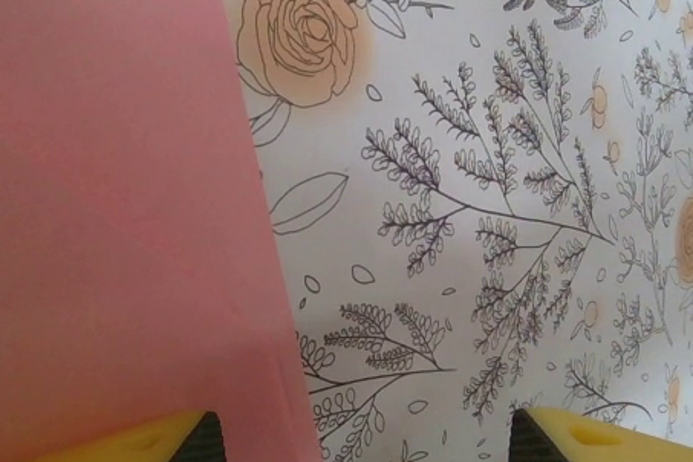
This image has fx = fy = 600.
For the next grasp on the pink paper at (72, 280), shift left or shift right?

left

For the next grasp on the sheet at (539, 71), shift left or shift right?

right

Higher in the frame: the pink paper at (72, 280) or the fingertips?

the pink paper at (72, 280)

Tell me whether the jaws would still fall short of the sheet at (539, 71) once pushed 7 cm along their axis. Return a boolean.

true

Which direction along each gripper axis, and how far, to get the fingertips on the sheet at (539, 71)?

right 4.9 cm / up 3.6 cm / forward 9.7 cm

